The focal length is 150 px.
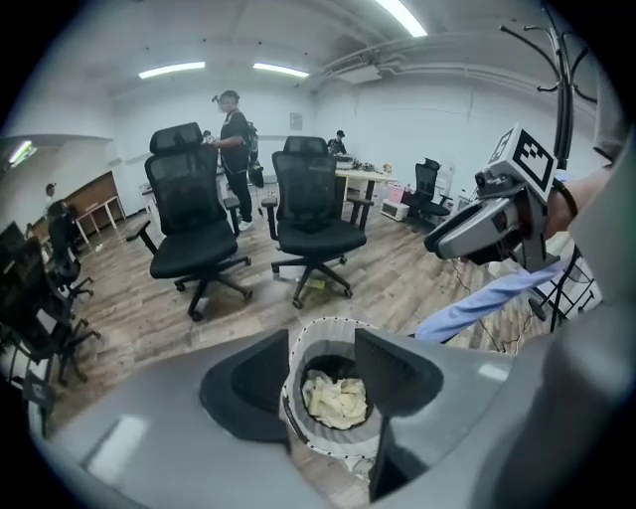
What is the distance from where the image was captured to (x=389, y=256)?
4.870 ft

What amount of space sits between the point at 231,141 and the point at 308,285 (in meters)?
1.609

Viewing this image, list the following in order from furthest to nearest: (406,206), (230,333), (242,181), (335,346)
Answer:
1. (406,206)
2. (242,181)
3. (230,333)
4. (335,346)

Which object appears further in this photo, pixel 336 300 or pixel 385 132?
pixel 385 132

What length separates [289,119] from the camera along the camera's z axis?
3.369m

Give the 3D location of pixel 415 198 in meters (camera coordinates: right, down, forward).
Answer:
(1.516, -0.938, 2.042)

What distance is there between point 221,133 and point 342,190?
1474mm

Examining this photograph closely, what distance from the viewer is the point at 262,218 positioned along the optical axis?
2048 mm

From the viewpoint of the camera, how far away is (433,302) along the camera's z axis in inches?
40.09

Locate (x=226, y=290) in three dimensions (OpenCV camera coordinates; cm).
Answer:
(-69.7, 24.8, 99.5)

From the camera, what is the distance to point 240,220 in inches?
70.43

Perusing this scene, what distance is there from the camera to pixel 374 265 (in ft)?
4.457

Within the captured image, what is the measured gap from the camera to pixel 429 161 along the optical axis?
5.756 feet

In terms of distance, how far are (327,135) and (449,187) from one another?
3.505m

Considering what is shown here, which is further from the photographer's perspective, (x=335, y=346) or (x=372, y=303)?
(x=372, y=303)

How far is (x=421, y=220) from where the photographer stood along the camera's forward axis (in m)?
2.286

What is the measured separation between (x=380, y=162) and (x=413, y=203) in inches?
56.62
